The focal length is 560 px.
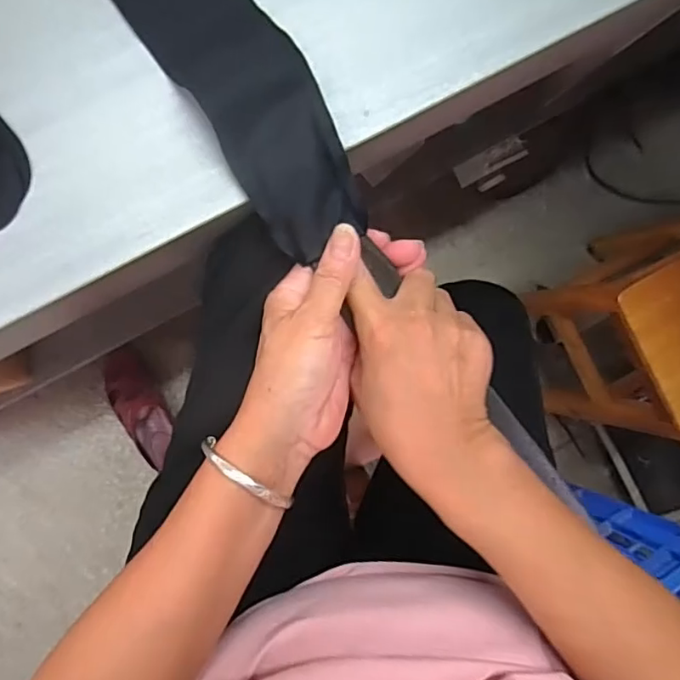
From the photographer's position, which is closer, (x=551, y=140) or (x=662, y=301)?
(x=662, y=301)

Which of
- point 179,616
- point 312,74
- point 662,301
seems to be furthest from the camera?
point 662,301

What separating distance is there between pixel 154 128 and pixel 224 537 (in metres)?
0.241

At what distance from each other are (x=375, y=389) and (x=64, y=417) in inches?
34.09

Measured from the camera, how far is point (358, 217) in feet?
1.110

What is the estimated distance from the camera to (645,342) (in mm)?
729

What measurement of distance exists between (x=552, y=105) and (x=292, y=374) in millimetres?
761

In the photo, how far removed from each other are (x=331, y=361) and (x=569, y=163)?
1.019 m

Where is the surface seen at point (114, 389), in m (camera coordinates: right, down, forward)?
(-0.412, 0.090, 0.978)

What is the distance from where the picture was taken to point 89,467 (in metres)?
1.006

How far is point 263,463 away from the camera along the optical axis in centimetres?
30.4

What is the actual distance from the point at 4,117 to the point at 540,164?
3.382 ft

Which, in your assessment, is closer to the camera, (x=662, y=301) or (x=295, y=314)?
(x=295, y=314)

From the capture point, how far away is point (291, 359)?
30.7 centimetres

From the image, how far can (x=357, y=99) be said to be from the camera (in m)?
0.346

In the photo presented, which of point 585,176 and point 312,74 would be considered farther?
point 585,176

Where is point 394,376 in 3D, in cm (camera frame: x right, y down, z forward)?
(2.9, 2.0, 32.0)

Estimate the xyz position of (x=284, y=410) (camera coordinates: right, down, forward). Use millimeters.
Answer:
(-32, 38, 304)

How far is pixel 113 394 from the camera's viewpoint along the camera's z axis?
0.973 meters

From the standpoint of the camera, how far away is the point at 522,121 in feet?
2.926

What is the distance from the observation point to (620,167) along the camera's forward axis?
1.232 m

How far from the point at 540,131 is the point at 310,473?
34.89 inches

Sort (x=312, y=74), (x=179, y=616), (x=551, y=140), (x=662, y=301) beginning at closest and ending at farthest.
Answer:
(x=179, y=616) < (x=312, y=74) < (x=662, y=301) < (x=551, y=140)
